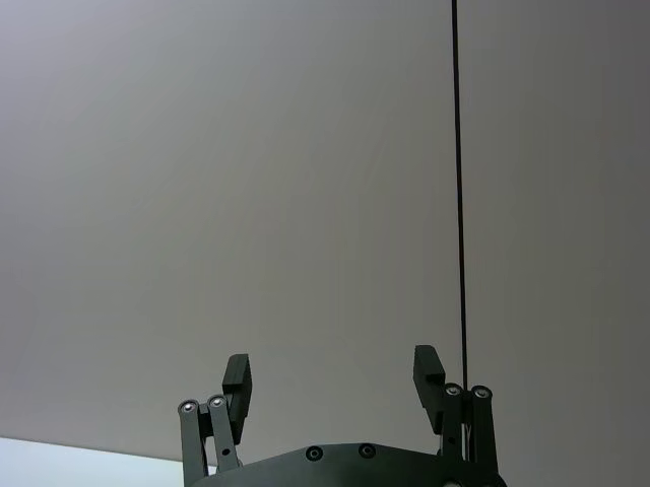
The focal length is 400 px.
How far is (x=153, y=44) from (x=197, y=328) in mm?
326

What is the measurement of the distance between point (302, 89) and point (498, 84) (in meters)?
0.174

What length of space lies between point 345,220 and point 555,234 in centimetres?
19.1

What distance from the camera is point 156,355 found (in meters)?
0.531

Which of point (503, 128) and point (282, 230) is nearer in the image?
point (503, 128)

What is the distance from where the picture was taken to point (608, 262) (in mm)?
343

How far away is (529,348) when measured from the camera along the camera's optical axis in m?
0.387

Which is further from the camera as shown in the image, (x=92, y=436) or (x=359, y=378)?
(x=92, y=436)

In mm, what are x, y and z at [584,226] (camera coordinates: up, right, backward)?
(15, 225, -341)

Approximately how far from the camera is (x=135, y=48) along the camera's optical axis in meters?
0.419

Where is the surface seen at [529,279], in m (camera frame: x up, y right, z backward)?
(-0.033, 0.192, -0.368)

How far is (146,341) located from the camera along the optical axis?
0.529 m

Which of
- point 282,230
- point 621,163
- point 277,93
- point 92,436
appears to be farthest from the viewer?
point 92,436

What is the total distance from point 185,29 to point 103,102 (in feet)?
0.447

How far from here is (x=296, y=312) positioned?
454mm

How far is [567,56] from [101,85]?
0.461 meters

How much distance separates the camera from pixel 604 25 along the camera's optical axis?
0.297 metres

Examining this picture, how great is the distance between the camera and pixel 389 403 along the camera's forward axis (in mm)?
449

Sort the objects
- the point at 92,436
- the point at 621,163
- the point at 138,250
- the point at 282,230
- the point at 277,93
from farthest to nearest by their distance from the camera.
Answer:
the point at 92,436, the point at 138,250, the point at 282,230, the point at 277,93, the point at 621,163

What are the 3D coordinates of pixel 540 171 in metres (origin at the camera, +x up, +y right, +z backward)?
(0.061, 0.186, -0.339)

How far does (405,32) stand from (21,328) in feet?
2.131

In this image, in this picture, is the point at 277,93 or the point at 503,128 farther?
the point at 277,93

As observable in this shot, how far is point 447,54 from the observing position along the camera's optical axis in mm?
337
